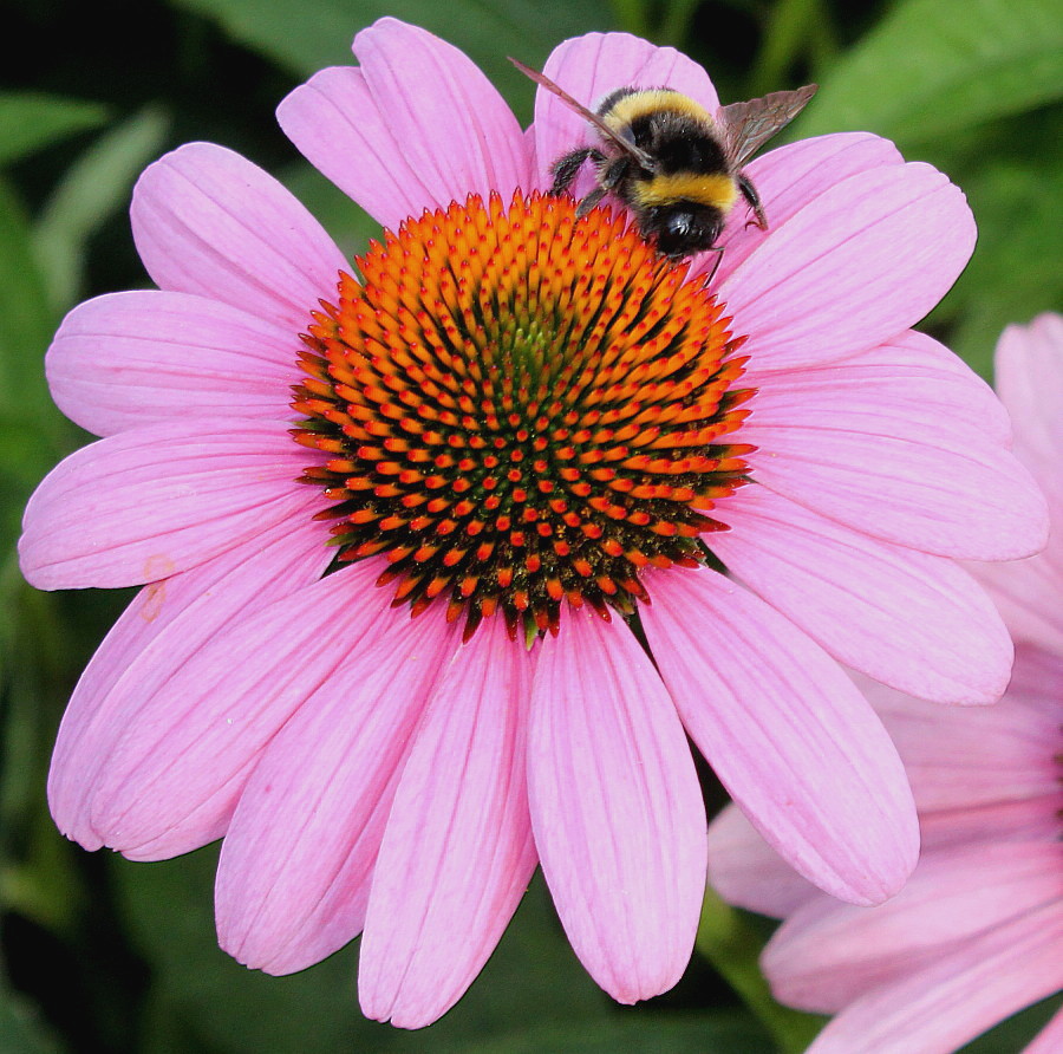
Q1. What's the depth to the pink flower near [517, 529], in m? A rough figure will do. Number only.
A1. 0.15

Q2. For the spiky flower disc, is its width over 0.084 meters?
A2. No.

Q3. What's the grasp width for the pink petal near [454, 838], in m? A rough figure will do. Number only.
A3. 0.01

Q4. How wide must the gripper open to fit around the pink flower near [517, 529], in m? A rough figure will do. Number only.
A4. 0.08

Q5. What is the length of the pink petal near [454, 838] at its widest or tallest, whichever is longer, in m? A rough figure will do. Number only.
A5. 0.03

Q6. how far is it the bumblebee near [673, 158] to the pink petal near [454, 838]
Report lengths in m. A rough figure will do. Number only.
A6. 0.06

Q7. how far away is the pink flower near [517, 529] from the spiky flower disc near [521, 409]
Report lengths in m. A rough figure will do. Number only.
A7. 0.01

